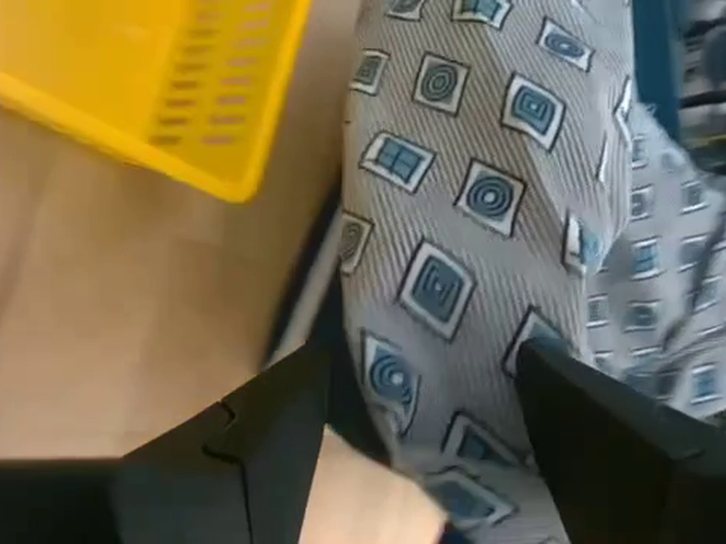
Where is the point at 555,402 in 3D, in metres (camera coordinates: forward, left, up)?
(0.087, -0.035, -0.024)

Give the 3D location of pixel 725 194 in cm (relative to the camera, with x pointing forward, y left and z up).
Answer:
(25.0, -19.4, 4.2)

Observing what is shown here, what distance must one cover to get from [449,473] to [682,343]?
0.640 ft

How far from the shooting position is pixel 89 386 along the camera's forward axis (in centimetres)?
17.5

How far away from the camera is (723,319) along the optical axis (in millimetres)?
239

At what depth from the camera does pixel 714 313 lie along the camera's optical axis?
0.239 metres

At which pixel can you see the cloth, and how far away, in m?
(513, 166), 0.111 m

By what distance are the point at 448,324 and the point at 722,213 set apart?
8.83 inches

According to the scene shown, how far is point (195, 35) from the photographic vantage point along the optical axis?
0.181 m

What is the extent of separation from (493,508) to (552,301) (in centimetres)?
4.8

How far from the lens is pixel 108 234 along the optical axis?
0.577 ft

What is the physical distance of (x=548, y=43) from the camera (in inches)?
4.84

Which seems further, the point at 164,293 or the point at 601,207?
the point at 164,293

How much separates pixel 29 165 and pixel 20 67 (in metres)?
0.029

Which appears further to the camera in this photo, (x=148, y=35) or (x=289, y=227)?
(x=289, y=227)

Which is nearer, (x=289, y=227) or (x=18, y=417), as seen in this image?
(x=18, y=417)

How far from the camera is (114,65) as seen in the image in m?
0.170

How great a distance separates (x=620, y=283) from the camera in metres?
0.236
